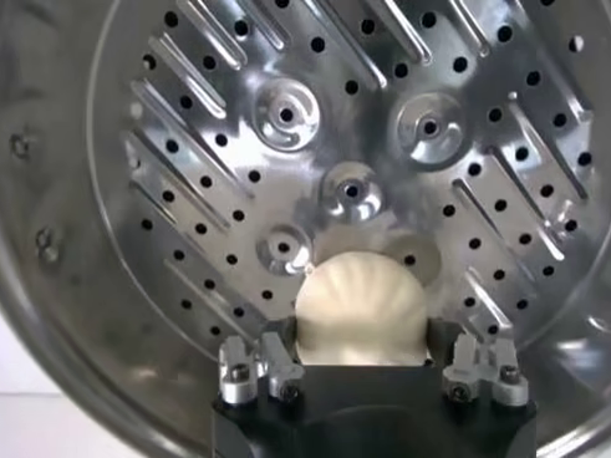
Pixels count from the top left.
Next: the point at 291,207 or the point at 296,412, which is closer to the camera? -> the point at 296,412
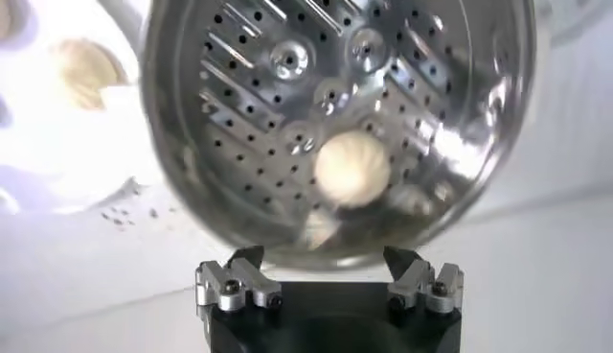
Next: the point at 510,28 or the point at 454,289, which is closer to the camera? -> the point at 454,289
